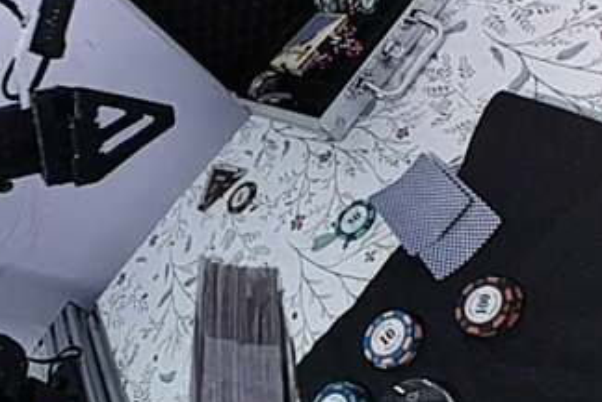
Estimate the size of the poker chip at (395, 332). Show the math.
Real size ≈ 4.2 cm
Edges: (378, 367), (406, 313)
Apparent size = √((406 − 378)² + (367 − 313)²) = 61 px
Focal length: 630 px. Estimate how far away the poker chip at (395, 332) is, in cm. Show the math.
Distance from the camera = focal length × real size / apparent size = 630 × 4.2 / 61 = 43.4 cm
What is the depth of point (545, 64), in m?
0.463
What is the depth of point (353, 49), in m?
0.651
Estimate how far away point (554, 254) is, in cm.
37.0
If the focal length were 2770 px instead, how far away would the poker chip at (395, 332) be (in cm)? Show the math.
Distance from the camera = focal length × real size / apparent size = 2770 × 4.2 / 61 = 190.7 cm
